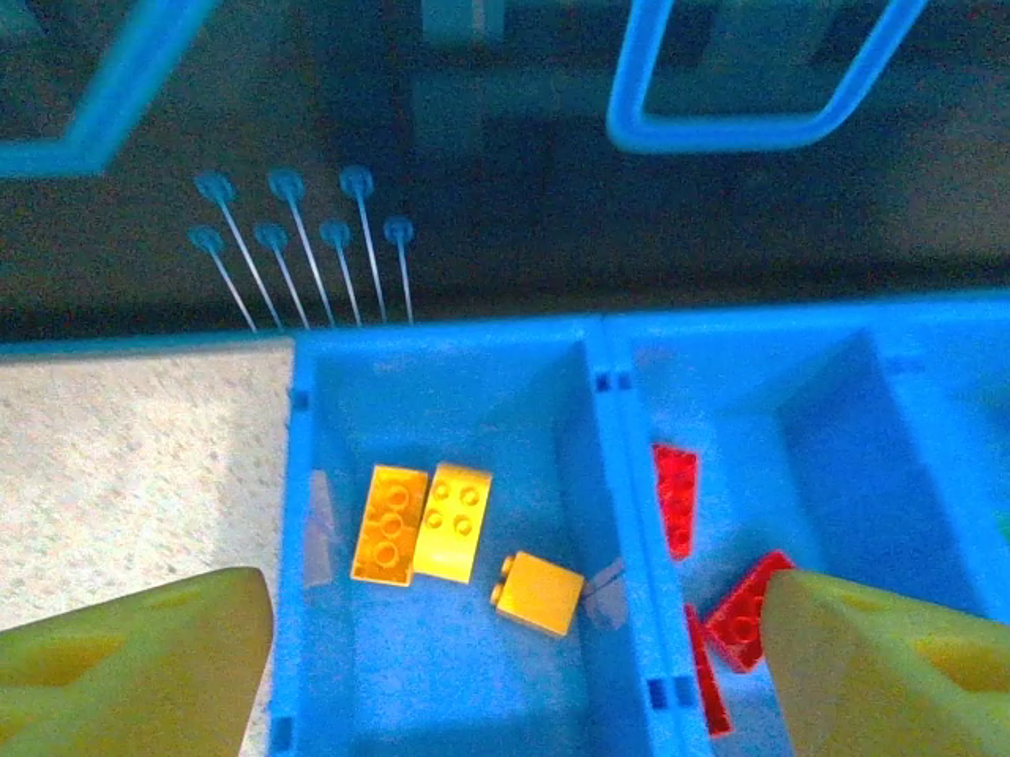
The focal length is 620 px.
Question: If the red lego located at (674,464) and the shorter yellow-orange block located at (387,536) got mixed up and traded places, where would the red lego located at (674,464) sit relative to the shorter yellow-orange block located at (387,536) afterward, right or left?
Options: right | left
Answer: left

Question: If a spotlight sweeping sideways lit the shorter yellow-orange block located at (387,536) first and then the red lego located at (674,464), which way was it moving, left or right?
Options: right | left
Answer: right

